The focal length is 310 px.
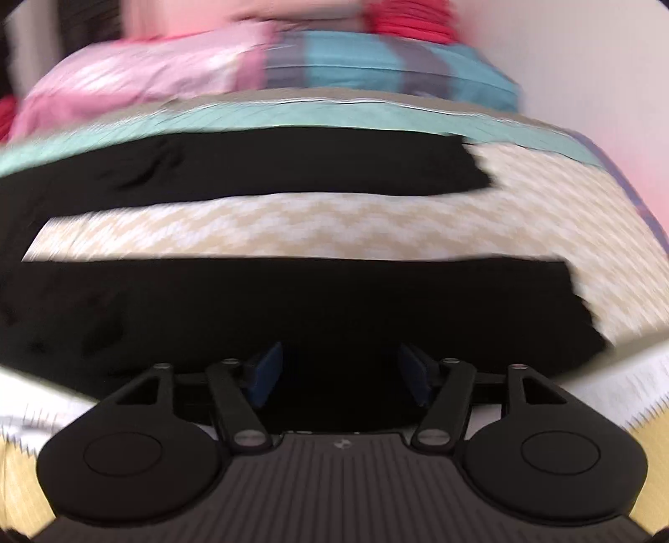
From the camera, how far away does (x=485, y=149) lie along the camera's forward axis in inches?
11.79

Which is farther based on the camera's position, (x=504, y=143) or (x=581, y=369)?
(x=504, y=143)

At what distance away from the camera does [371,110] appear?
13.19 inches

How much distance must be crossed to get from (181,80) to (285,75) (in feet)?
0.947

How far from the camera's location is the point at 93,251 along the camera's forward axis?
0.658ft

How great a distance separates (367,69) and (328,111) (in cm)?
48.9

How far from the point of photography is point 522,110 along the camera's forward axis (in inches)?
28.31

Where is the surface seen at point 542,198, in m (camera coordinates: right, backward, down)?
(0.197, -0.250, -0.070)

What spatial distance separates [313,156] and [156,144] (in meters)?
0.192

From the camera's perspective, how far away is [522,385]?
72 millimetres

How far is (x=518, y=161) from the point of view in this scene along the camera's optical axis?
0.946 ft

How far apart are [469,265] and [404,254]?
4.3cm

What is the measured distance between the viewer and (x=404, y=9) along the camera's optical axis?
83.3cm

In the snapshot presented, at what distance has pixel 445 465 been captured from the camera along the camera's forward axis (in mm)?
47

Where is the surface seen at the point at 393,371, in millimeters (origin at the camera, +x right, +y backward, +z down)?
(27, -148, 50)

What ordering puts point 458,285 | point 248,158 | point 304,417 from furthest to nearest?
point 248,158, point 458,285, point 304,417

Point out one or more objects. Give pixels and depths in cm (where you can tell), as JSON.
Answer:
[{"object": "bed cover", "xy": [376, 225], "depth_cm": 21.3}, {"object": "wall", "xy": [586, 50]}]

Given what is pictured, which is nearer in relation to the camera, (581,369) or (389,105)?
(581,369)
